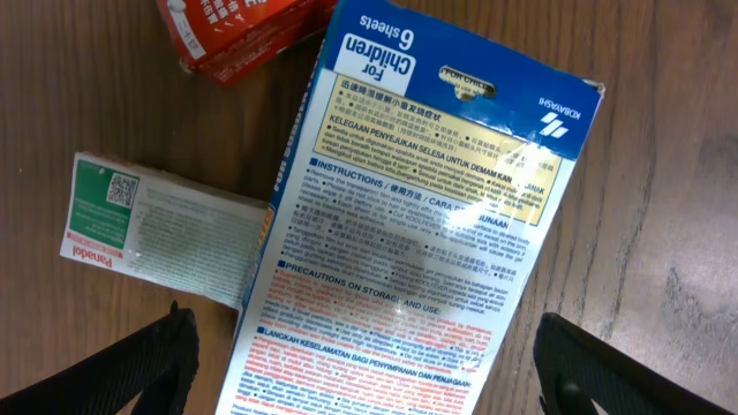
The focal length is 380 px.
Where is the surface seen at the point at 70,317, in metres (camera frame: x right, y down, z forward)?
(-0.171, 0.065, 0.215)

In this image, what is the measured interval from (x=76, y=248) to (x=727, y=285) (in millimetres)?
290

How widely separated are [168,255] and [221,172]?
0.048m

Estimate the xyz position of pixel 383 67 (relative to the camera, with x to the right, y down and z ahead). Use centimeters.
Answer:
(0.6, -4.7, 12.7)

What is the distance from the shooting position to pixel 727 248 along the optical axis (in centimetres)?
15.3

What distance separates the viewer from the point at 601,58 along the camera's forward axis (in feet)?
0.511

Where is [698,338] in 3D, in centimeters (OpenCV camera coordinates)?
(14.2, 5.6, 15.8)

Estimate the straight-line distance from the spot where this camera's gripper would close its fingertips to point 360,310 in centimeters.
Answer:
4.5

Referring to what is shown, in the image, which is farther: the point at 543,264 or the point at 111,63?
the point at 111,63

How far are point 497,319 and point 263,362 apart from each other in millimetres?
91

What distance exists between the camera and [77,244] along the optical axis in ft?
0.582

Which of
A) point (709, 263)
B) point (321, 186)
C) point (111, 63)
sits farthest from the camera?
point (111, 63)

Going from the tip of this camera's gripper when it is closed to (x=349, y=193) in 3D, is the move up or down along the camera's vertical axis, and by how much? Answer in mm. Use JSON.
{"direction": "up", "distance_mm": 39}

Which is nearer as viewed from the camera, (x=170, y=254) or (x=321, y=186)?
(x=321, y=186)

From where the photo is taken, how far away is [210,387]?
0.202 m

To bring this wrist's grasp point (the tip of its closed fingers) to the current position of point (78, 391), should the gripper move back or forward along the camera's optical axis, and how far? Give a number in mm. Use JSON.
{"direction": "back", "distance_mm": 37}

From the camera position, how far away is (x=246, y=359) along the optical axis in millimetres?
141

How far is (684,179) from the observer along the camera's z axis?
0.504 feet

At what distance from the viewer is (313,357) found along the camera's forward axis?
14.1 centimetres

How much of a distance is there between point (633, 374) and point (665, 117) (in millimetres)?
133

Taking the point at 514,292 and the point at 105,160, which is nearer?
the point at 514,292

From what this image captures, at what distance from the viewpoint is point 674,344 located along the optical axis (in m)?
0.160

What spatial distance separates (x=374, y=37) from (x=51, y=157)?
0.200 m

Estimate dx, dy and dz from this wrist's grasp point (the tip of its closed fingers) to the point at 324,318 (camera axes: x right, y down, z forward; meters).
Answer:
(-0.015, 0.007, 0.045)

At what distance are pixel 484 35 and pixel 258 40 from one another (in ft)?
0.321

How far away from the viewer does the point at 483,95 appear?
0.429 feet

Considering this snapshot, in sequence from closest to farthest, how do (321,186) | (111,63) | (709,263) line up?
(321,186) → (709,263) → (111,63)
